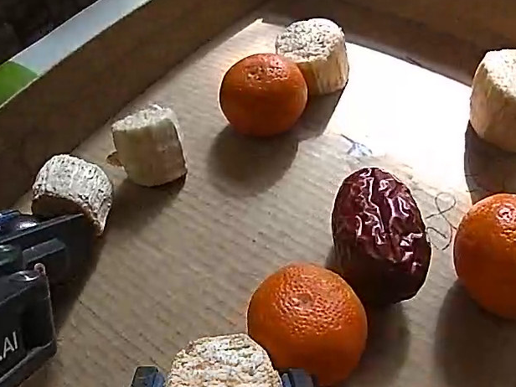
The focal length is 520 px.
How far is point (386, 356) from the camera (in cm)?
14.1
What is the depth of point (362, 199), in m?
0.141
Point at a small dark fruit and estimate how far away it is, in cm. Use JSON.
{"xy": [380, 239], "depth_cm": 13.3}
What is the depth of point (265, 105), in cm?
18.3
